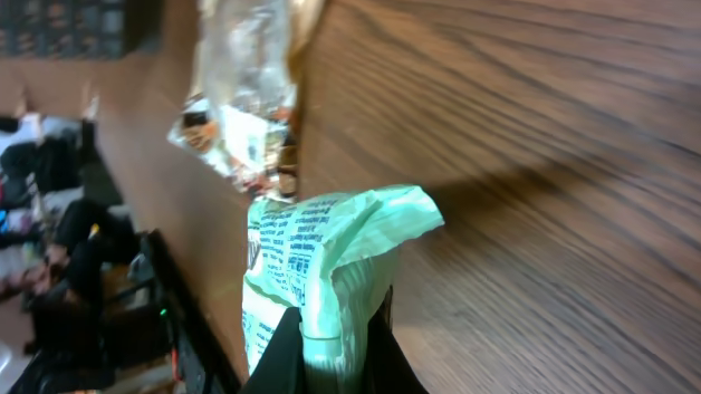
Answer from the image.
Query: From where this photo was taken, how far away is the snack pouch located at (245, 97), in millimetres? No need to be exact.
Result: 250
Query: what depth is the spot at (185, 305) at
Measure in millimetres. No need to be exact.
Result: 434
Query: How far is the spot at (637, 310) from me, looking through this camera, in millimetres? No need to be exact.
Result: 125
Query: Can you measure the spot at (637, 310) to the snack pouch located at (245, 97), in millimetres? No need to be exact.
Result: 240
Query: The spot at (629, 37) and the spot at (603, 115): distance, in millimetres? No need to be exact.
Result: 26
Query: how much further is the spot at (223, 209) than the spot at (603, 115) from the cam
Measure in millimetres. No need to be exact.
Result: 233
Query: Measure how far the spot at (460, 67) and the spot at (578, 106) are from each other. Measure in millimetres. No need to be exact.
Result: 53
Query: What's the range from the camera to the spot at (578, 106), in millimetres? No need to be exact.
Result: 132
